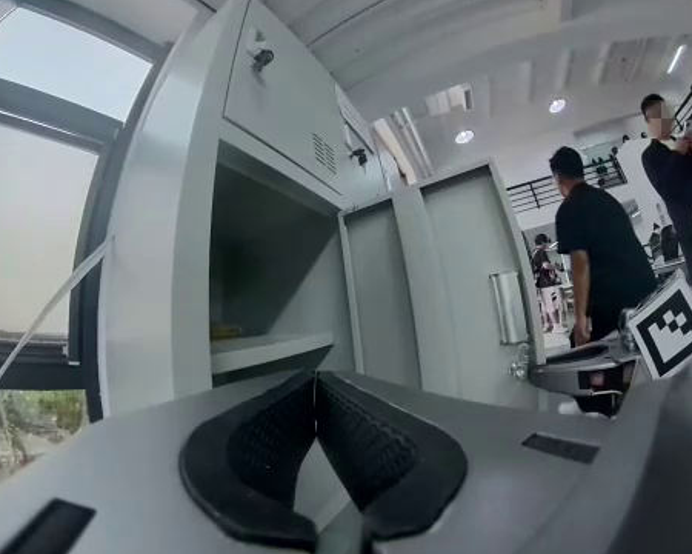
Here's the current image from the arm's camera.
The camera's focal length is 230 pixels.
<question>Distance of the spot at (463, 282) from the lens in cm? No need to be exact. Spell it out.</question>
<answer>Thirty centimetres</answer>
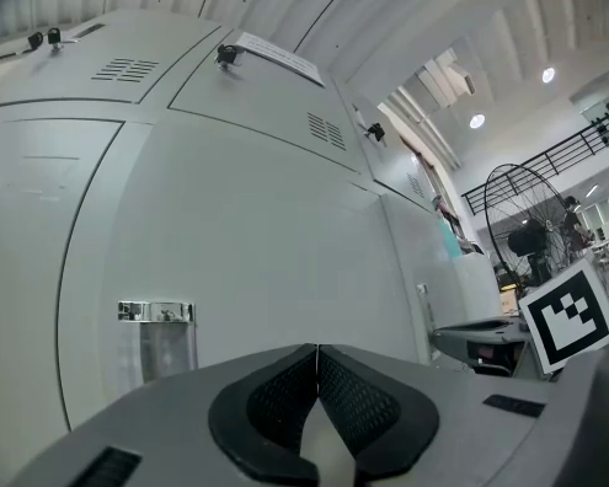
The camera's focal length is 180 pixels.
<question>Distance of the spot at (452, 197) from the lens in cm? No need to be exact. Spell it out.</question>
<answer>Four hundred thirty-five centimetres</answer>
